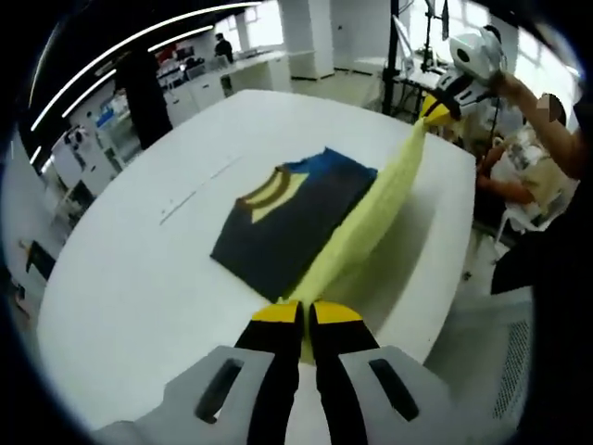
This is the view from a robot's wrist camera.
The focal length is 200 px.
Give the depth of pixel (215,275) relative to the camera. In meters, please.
0.300 m, roughly.
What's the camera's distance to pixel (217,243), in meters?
It's roughly 0.334 m from the lens.
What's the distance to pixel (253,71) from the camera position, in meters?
2.376 m, roughly.
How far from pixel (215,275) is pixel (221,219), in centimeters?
About 12.0 cm apart.
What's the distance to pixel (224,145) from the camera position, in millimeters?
About 551 mm.
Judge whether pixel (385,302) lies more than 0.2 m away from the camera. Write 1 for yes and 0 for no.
1
